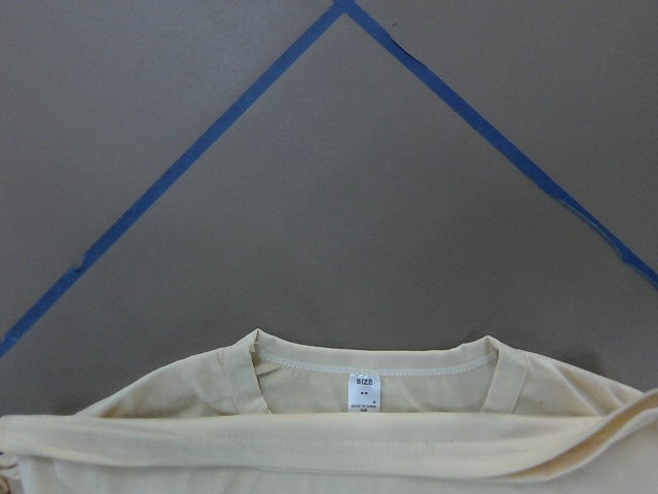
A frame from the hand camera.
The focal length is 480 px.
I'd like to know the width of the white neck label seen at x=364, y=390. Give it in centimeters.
Approximately 2.0 cm
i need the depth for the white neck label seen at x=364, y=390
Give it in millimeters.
Approximately 305 mm
